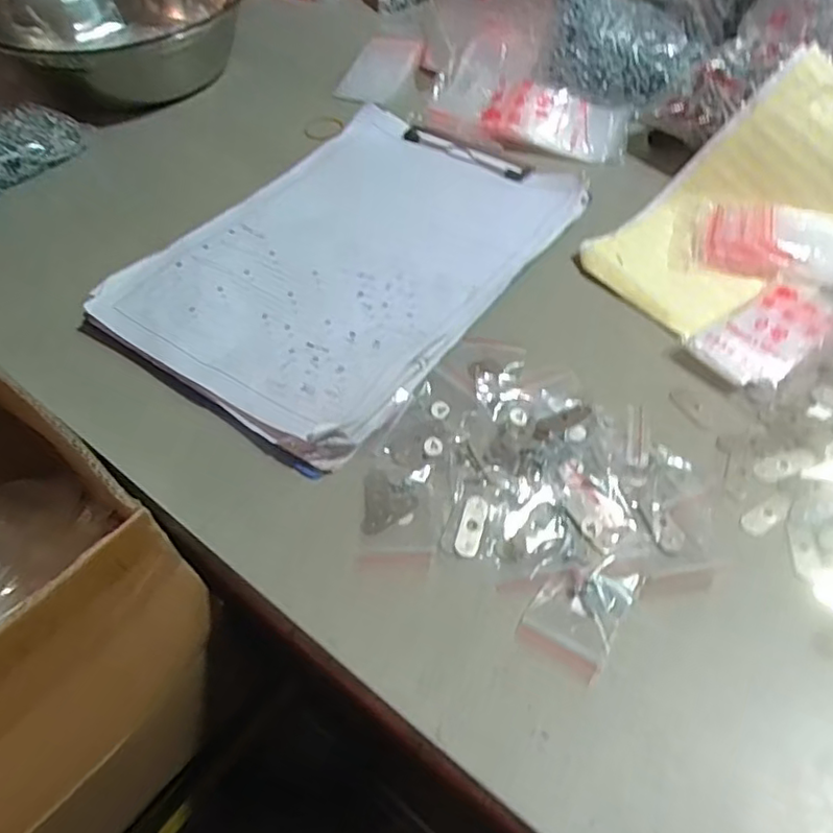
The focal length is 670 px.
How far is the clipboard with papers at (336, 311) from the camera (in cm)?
45.4
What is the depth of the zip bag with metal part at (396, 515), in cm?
34.4
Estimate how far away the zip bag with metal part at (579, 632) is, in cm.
30.9
